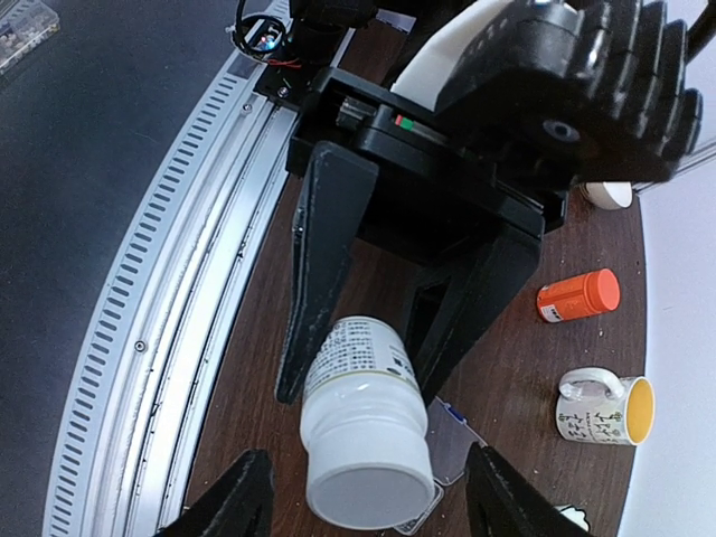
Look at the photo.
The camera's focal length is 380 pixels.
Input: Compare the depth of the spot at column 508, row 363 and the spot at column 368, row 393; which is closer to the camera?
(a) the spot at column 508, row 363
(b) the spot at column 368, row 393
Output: (b)
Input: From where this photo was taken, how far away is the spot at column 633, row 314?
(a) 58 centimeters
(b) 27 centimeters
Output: (a)
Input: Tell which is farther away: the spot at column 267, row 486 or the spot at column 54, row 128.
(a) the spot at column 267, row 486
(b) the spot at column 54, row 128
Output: (b)
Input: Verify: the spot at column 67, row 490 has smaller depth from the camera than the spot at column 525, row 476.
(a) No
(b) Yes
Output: (b)
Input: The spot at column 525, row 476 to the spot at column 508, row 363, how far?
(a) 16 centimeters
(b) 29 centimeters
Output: (a)
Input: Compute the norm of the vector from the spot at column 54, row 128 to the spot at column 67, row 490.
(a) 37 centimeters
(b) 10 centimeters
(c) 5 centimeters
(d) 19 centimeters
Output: (a)
